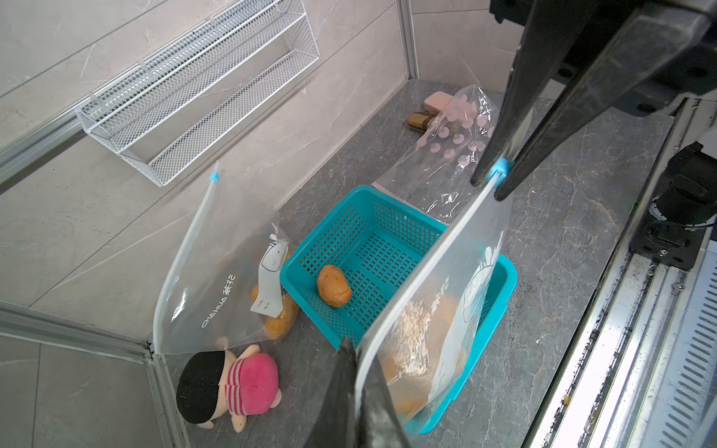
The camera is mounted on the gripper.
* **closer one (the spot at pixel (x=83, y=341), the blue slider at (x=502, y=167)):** The blue slider at (x=502, y=167).
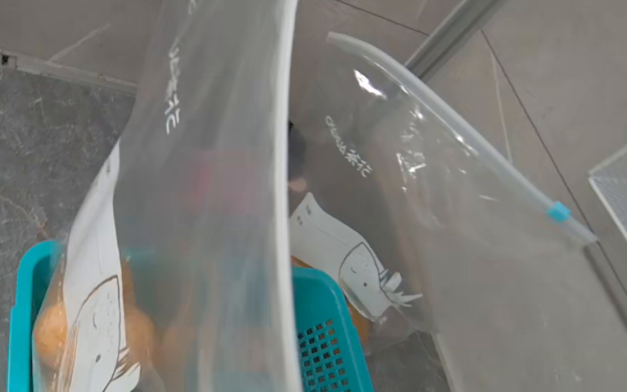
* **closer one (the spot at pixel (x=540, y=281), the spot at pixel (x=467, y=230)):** The spot at pixel (x=467, y=230).
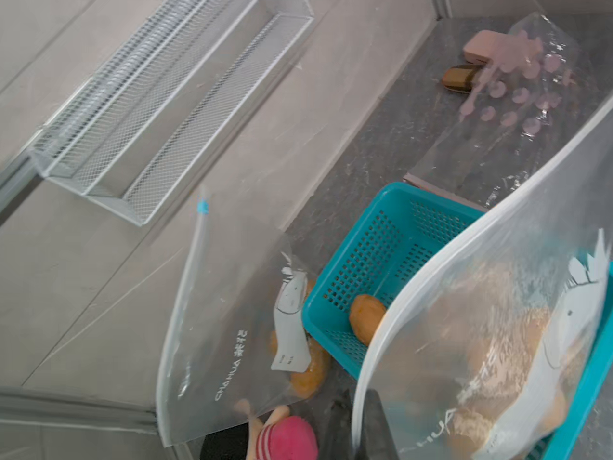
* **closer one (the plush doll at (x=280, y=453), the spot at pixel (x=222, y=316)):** The spot at pixel (x=222, y=316).
